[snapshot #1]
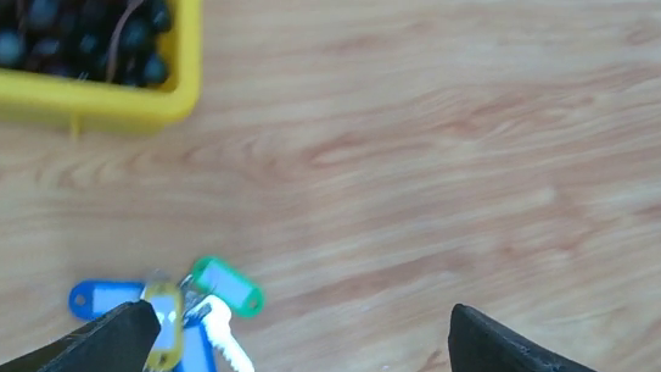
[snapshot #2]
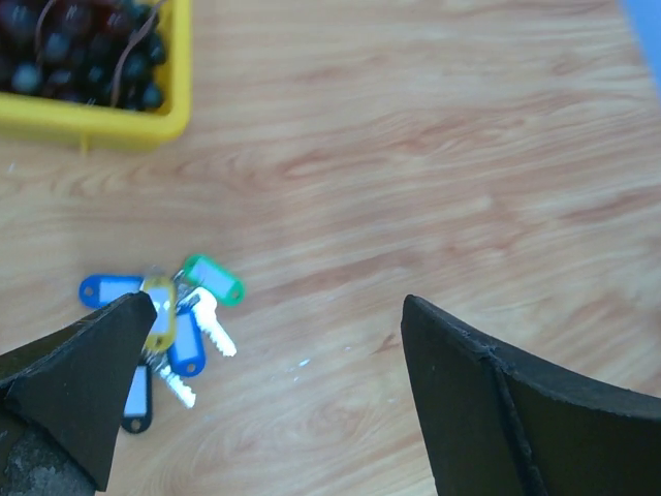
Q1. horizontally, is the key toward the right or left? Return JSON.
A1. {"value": "left"}

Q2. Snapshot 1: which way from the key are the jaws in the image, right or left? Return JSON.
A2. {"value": "right"}

